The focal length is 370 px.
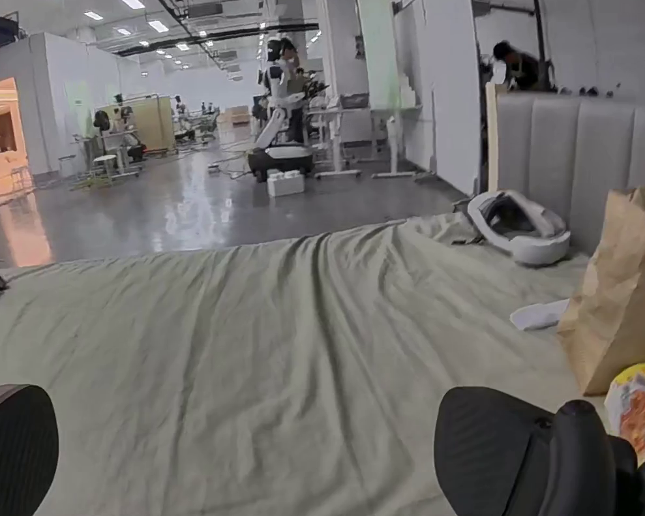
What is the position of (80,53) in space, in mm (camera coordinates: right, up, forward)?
(-4569, 3985, 5383)

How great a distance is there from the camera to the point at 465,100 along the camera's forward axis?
2.541 meters

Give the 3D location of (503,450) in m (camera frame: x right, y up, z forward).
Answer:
(0.046, -0.047, 0.078)

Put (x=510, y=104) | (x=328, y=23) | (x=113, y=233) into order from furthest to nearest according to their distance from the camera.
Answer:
(x=328, y=23)
(x=113, y=233)
(x=510, y=104)

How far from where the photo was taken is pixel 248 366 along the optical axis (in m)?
0.522

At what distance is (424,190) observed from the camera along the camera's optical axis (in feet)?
10.827

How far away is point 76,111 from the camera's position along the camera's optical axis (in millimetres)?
5440

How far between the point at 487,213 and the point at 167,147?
642.1 cm

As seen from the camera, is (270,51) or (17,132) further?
(17,132)

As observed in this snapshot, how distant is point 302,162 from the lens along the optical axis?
148.98 inches

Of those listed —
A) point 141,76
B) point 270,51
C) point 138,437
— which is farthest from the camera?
point 141,76

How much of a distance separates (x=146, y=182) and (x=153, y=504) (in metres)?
5.053

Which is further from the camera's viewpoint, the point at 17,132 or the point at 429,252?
the point at 17,132

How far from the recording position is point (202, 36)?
5.840m

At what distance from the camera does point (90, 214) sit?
11.244 ft

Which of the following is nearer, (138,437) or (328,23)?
(138,437)

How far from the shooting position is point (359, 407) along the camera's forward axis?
445 millimetres

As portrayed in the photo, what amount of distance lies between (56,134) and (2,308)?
6366 mm

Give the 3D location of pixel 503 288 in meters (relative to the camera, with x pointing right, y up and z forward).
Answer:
(0.352, -0.062, 0.675)

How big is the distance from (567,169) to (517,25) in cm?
849.4

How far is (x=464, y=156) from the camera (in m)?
2.766

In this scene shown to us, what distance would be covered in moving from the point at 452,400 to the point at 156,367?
50.7 cm

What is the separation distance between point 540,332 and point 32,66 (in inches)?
298.26
